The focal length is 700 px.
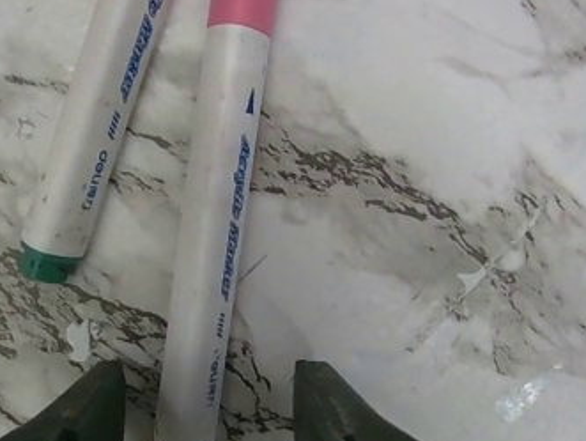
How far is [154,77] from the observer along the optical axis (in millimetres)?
145

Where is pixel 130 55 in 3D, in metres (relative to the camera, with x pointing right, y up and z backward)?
(-0.032, 0.032, -0.136)

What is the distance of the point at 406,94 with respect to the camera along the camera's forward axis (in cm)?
14.8

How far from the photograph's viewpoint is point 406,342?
6.01 inches

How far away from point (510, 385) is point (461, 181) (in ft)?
0.15

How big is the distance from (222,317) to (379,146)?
48 mm

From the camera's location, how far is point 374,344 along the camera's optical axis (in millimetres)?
152

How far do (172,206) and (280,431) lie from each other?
55 mm

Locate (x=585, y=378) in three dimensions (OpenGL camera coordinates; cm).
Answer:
(6.5, -3.5, -15.6)

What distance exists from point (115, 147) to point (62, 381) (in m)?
0.05

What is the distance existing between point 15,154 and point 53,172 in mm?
15

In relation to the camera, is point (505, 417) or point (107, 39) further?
point (505, 417)

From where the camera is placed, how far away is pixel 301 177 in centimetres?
14.8

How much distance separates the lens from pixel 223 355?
146mm

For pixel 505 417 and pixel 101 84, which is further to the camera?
pixel 505 417

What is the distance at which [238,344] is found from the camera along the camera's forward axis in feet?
0.49

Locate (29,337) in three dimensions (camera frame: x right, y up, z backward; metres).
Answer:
(-0.058, -0.025, -0.147)

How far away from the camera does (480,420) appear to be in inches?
6.12

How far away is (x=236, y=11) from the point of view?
0.14 metres

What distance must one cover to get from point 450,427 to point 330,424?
62mm
